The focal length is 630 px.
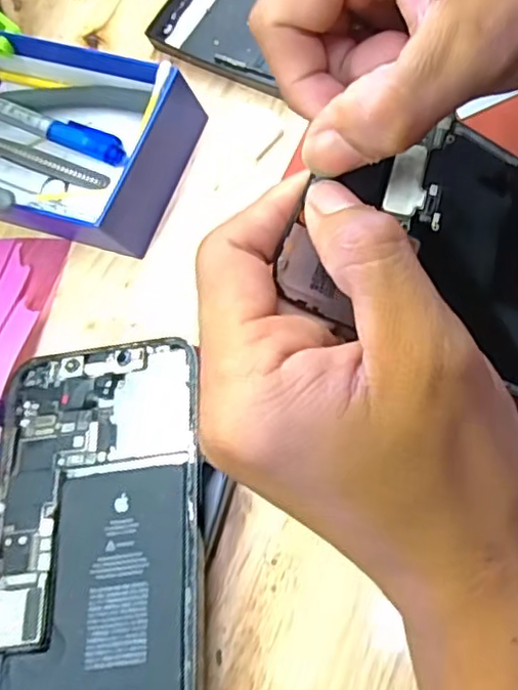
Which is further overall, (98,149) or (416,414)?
(98,149)

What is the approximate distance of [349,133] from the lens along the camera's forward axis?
0.524ft

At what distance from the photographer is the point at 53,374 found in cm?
28.9

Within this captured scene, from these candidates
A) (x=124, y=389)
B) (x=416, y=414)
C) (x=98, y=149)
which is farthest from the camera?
(x=98, y=149)

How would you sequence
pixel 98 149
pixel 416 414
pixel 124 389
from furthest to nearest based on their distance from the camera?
1. pixel 98 149
2. pixel 124 389
3. pixel 416 414

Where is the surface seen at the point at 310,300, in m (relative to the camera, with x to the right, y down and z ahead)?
(0.016, -0.014, 0.186)

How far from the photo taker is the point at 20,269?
32.1 centimetres

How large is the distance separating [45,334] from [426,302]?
0.21 m

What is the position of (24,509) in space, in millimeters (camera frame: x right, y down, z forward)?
(-81, 53, 277)

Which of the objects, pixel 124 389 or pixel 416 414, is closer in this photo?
pixel 416 414

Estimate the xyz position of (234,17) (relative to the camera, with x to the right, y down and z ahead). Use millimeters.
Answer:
(-16, -178, 320)

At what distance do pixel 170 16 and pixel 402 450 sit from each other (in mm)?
281

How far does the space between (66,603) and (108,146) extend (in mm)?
189

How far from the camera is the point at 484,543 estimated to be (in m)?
0.16

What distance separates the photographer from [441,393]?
14.8 centimetres

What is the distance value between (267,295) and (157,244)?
0.15 meters

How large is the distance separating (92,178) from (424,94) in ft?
0.71

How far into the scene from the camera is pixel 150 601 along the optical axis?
0.846 ft

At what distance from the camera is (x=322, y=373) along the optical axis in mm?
157

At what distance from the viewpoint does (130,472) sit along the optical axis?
0.27 metres

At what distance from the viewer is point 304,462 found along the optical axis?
0.512 ft

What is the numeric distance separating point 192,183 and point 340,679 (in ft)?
0.69

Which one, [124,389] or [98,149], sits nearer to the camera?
[124,389]
